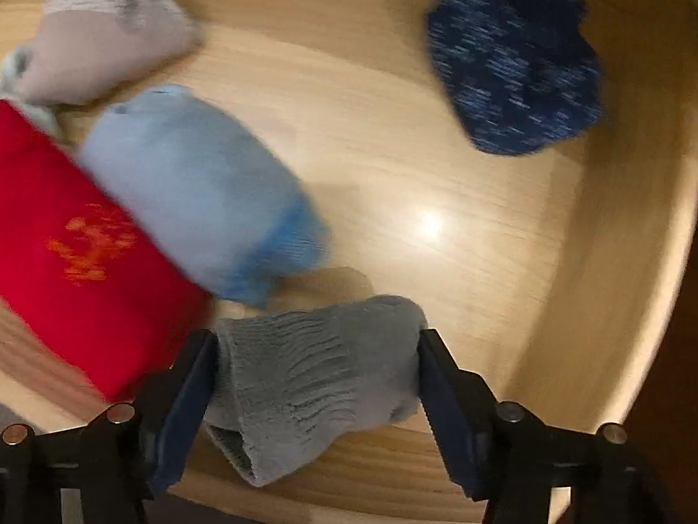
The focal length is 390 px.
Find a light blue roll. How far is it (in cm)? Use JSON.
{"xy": [197, 188], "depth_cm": 11.5}
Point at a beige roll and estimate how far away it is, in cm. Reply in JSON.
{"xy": [110, 25], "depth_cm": 12.3}
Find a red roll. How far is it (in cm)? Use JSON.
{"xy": [66, 251], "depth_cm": 11.0}
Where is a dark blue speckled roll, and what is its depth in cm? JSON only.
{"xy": [514, 75], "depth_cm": 12.6}
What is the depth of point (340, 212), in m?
0.165
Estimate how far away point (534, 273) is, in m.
0.168
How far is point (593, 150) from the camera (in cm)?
15.4
